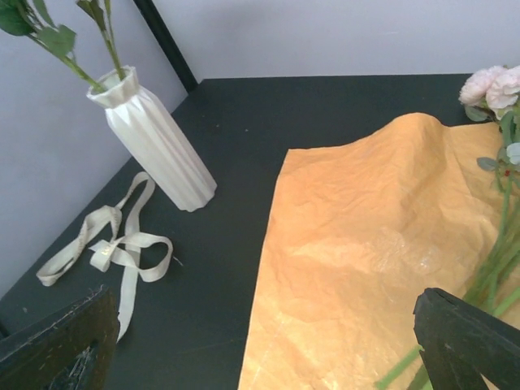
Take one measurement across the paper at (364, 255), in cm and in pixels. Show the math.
Physical span ~ 24.5 cm
Edge pixels: (265, 239), (471, 274)
Span in the image = sqrt((471 - 265)**2 + (274 - 239)**2) = 209 px
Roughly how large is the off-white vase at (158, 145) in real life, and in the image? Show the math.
Physical span ~ 24.4 cm
Edge pixels: (106, 75), (203, 205)
Span in the image = sqrt((203 - 106)**2 + (205 - 75)**2) = 162 px
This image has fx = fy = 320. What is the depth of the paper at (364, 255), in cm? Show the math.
Distance = focal length * physical span / span in the image = 320 * 24.5 / 209 = 37.5 cm
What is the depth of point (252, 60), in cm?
74.9
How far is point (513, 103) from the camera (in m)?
0.392
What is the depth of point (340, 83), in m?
0.642
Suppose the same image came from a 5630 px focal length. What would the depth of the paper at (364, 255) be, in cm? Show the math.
Distance = focal length * physical span / span in the image = 5630 * 24.5 / 209 = 660.0 cm
